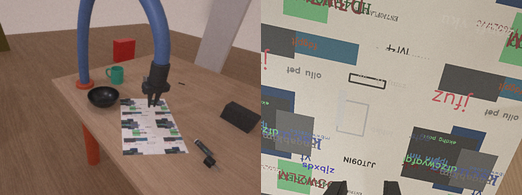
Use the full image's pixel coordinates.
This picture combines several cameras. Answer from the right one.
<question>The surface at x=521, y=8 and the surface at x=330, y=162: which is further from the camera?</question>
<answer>The surface at x=330, y=162</answer>
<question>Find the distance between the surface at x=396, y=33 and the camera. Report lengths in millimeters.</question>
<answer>125 millimeters</answer>
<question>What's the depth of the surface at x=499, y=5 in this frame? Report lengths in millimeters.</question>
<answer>118 millimeters</answer>
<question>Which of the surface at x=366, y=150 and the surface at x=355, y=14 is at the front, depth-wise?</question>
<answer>The surface at x=355, y=14</answer>
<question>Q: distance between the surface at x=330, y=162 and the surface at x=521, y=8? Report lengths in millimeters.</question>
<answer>165 millimeters</answer>
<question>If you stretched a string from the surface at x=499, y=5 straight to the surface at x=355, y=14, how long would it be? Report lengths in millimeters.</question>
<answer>85 millimeters</answer>
